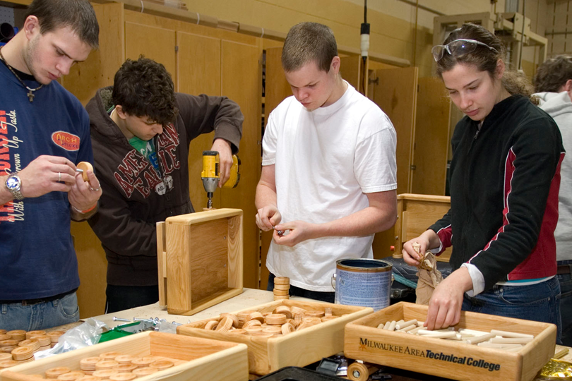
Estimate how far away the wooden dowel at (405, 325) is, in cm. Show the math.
Opposite edges: (395, 327), (417, 320)
Physical size ≈ 5.6 cm
Apparent size = √((417 − 395)² + (327 − 320)²) = 23 px
Focal length ≈ 530 px
Depth = focal length × physical size / apparent size = 530 × 5.6 / 23 = 129.0 cm
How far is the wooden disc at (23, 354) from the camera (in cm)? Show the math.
Opposite edges: (11, 354), (33, 352)
Physical size ≈ 5.3 cm
Apparent size = √((33 − 11)² + (354 − 352)²) = 22 px
Depth = focal length × physical size / apparent size = 530 × 5.3 / 22 = 127.7 cm
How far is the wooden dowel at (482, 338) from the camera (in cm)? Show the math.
Opposite edges: (466, 342), (495, 334)
Physical size ≈ 6.8 cm
Apparent size = √((495 − 466)² + (342 − 334)²) = 30 px
Depth = focal length × physical size / apparent size = 530 × 6.8 / 30 = 120.1 cm
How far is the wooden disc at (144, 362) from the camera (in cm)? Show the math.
Opposite edges: (130, 362), (154, 359)
Physical size ≈ 5.1 cm
Apparent size = √((154 − 130)² + (362 − 359)²) = 24 px
Depth = focal length × physical size / apparent size = 530 × 5.1 / 24 = 112.6 cm
